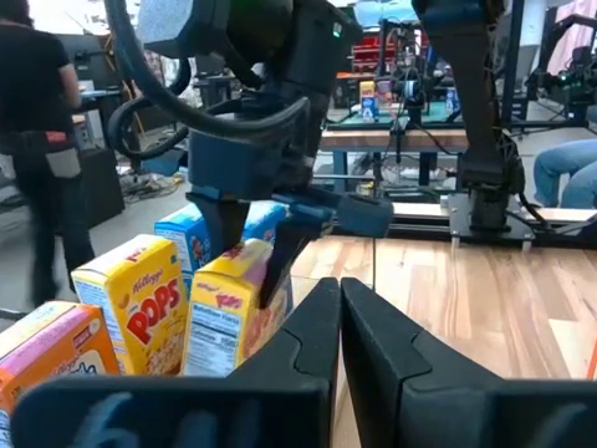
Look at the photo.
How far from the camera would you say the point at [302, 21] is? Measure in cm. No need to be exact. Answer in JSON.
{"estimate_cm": 25}
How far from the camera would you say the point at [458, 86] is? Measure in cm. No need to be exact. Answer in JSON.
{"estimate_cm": 51}
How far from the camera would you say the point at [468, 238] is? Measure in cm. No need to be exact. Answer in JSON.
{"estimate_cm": 66}
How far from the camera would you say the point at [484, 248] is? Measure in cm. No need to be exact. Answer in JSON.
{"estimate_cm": 65}
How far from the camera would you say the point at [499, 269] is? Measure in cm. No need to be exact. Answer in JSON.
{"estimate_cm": 59}
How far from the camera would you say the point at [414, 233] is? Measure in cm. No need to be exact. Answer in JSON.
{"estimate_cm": 71}
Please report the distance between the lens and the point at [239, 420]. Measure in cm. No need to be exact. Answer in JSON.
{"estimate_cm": 4}
